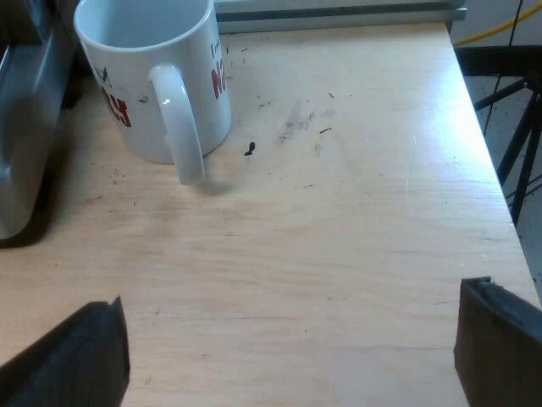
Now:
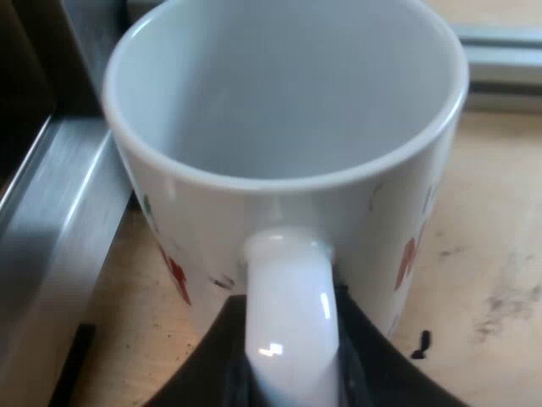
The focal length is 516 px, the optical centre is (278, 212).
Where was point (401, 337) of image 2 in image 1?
[239, 147]
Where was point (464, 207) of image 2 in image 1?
[272, 81]
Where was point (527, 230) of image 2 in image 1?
[307, 88]
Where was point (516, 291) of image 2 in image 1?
[300, 117]
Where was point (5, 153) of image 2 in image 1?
out of view
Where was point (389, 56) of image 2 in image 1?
out of view
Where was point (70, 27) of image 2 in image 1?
out of view
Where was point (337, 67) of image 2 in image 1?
out of view
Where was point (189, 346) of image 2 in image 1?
[117, 170]
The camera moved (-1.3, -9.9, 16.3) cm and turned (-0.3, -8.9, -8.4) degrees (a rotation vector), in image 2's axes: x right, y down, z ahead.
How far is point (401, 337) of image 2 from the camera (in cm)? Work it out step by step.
Match in image 1: (239, 147)
Lens distortion: small
Corrected for the turn = (239, 147) rotated by (0.3, 8.9, 8.4) degrees = (329, 145)
Disparity in y = 145 - 337 = -192 px
Pixels from centre = 145 - 212 = -67 px
Depth = (focal length · move down - pixels from centre · move ahead) / disparity = (516 · (-9.9) - (-67) · 16.3) / (-192) = (-5108.4 - (-1092.1)) / (-192) = -4016.3 / (-192) = 20.9 cm
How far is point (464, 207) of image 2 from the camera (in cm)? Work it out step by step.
Match in image 1: (272, 81)
Lens distortion: small
Corrected for the turn = (272, 81) rotated by (0.3, 8.9, 8.4) degrees = (372, 83)
Disparity in y = 83 - 207 = -124 px
Pixels from centre = 83 - 212 = -129 px
Depth = (focal length · move down - pixels from centre · move ahead) / disparity = (516 · (-9.9) - (-129) · 16.3) / (-124) = (-5108.4 - (-2102.7)) / (-124) = -3005.7 / (-124) = 24.2 cm
